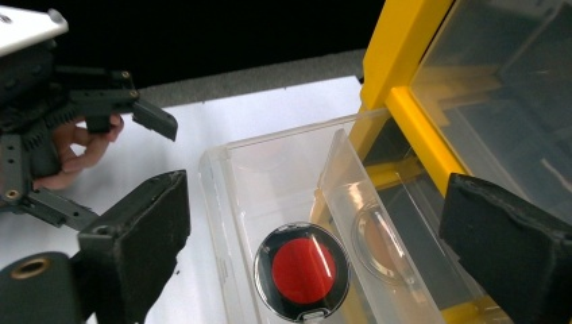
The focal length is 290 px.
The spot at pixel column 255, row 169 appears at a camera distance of 0.174 meters.
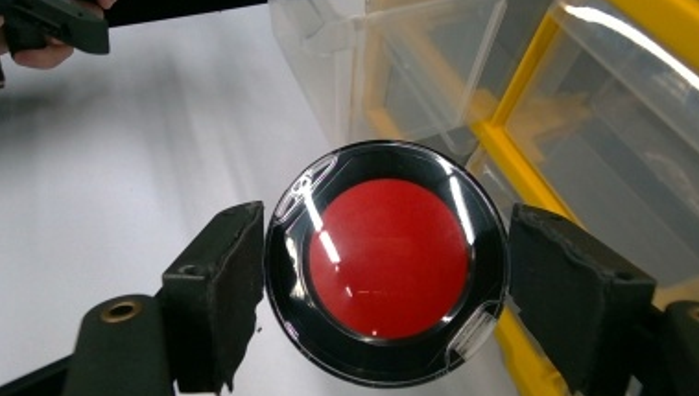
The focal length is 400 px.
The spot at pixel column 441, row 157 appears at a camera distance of 0.089 meters.
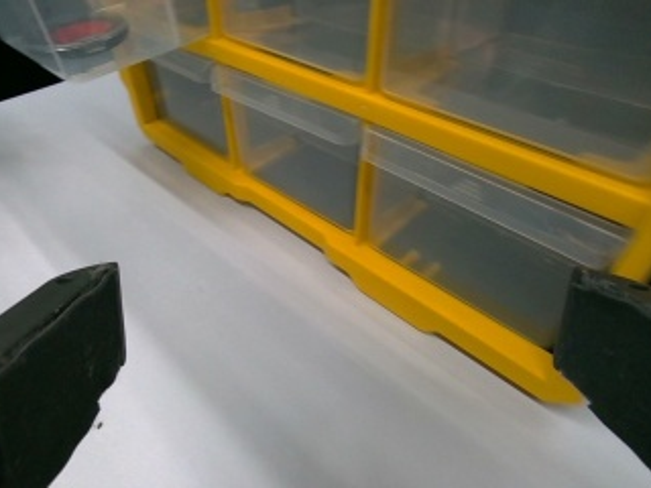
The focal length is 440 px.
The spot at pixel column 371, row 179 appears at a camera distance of 0.243 meters.
